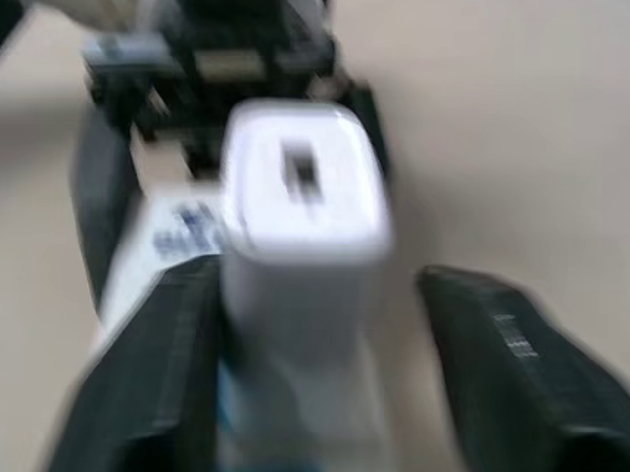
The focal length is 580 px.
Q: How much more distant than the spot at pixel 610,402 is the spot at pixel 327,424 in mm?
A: The extra depth of the spot at pixel 327,424 over the spot at pixel 610,402 is 26 mm.
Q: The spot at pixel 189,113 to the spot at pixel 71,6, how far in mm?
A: distance from the spot at pixel 189,113 to the spot at pixel 71,6 is roughly 104 mm
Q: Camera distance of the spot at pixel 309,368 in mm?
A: The estimated depth of the spot at pixel 309,368 from the camera is 84 mm.
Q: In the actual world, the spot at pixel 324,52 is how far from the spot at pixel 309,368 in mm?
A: distance from the spot at pixel 324,52 to the spot at pixel 309,368 is roughly 109 mm
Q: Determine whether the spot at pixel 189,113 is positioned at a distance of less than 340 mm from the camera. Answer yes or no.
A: yes
